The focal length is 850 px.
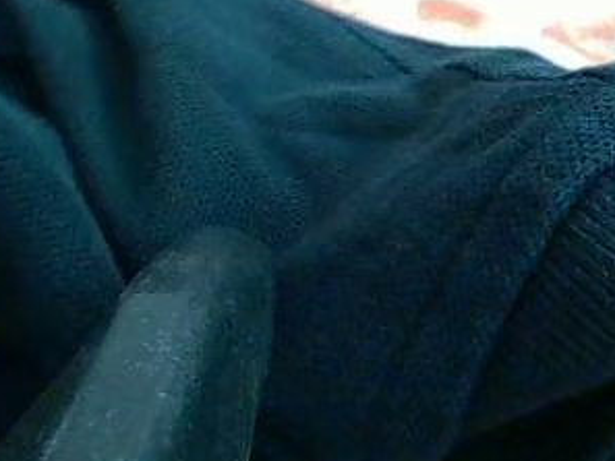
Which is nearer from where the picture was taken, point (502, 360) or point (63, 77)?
point (502, 360)

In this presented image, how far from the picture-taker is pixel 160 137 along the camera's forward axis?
11.5 cm

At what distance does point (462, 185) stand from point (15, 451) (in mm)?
48

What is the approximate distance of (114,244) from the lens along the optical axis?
0.347ft

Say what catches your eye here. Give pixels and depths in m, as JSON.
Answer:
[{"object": "garment", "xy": [572, 230], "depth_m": 0.074}]

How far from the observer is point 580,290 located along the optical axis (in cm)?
7.2

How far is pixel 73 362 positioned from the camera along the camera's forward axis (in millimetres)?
71

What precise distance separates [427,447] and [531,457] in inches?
0.44

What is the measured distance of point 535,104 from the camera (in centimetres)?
8.8

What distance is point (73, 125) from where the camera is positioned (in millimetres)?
114

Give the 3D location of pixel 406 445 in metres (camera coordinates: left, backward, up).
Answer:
(-0.010, -0.083, -0.021)

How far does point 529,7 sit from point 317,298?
23.7cm

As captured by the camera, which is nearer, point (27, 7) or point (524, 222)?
point (524, 222)

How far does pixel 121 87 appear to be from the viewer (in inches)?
4.87

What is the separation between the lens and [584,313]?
7.1cm

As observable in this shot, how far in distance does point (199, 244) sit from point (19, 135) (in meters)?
0.031

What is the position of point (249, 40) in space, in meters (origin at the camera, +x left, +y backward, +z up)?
(0.010, -0.145, 0.033)

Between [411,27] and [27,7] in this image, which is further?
[411,27]
